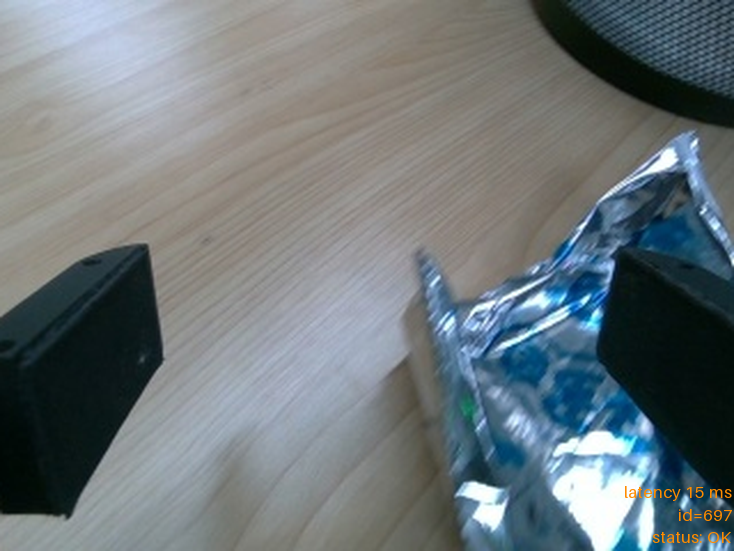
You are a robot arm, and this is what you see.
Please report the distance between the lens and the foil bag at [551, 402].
around 0.149 m
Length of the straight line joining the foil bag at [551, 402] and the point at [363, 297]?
around 0.069 m
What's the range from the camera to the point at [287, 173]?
around 0.200 m
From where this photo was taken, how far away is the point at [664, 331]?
around 0.085 m
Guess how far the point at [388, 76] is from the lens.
around 0.234 m
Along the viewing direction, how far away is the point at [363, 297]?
around 0.176 m
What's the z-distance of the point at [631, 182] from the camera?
around 0.158 m
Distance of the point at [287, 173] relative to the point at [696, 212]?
around 0.141 m
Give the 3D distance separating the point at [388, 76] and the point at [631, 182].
around 0.123 m
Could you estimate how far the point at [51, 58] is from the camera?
around 0.219 m
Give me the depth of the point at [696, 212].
around 0.151 m
